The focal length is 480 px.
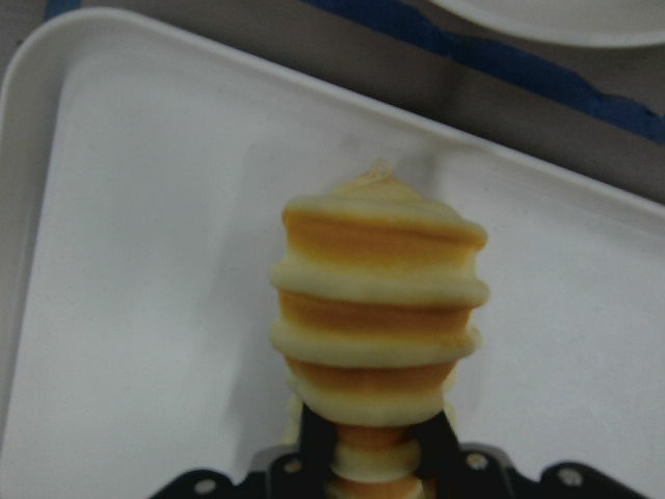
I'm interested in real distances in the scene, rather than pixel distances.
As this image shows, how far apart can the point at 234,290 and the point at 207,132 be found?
5.4 centimetres

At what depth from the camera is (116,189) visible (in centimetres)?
16.2

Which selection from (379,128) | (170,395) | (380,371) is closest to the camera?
(380,371)

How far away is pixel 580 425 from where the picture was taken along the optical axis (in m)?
0.181

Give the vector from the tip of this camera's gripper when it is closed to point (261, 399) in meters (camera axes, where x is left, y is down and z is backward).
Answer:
(0.039, -0.001, -0.022)

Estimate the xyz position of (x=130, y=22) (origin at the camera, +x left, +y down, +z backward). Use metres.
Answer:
(0.059, -0.065, -0.138)

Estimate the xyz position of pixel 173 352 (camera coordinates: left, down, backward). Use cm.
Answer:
(5.9, 3.8, -17.8)

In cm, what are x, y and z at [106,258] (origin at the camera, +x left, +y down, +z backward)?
(7.9, 0.3, -16.8)

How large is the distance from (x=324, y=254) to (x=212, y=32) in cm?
8.1

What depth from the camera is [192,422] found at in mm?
185

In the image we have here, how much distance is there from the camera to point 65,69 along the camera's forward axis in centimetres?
14.9

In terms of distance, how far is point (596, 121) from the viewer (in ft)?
0.501

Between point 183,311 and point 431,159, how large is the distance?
0.331ft

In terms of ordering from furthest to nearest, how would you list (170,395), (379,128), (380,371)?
1. (170,395)
2. (379,128)
3. (380,371)

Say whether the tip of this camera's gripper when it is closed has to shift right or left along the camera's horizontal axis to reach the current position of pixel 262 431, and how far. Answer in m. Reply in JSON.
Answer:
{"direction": "left", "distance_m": 0.040}

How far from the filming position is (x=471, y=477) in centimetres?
10.7

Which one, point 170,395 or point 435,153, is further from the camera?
point 170,395

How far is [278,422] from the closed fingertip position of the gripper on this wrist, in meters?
0.042

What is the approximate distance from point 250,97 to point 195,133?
2.2cm

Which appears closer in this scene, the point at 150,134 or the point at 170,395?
the point at 150,134

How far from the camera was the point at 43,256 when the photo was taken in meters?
0.168

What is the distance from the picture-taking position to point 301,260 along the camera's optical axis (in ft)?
0.413

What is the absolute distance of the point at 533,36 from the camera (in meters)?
0.120

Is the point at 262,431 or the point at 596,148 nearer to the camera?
the point at 596,148

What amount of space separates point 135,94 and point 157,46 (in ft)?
0.055

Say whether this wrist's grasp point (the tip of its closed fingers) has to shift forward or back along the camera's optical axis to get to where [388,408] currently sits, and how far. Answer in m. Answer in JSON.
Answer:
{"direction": "back", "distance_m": 0.037}

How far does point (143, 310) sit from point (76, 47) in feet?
0.289
